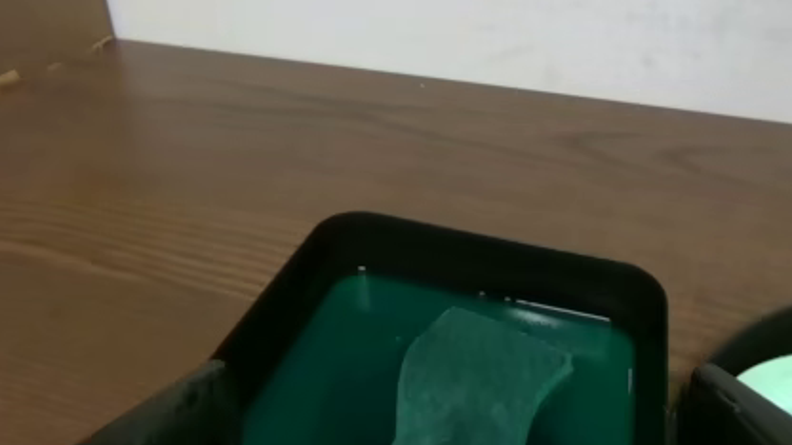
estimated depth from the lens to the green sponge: 27.0 cm.
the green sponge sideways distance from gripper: Right 0.9 cm.
